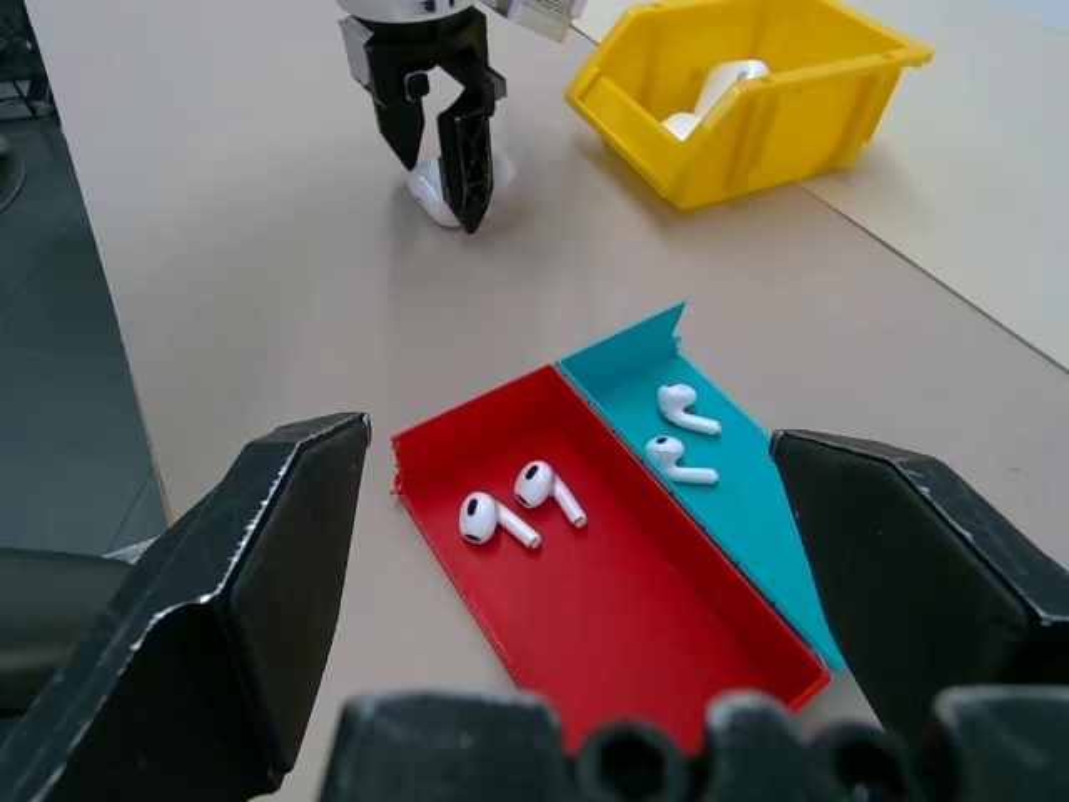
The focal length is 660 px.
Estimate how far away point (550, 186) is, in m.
0.41
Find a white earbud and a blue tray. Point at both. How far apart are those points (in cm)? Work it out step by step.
White earbud: at (480, 510), depth ≈ 24.1 cm
Blue tray: at (618, 371), depth ≈ 29.3 cm
Gap across the image ≈ 7.8 cm
Depth gap = 29.3 - 24.1 = 5.2 cm
Distance = sqrt(gap across the image^2 + depth gap^2) = sqrt(7.8^2 + 5.2^2) = 9.4 cm
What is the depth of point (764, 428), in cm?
28.5
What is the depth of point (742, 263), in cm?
35.7
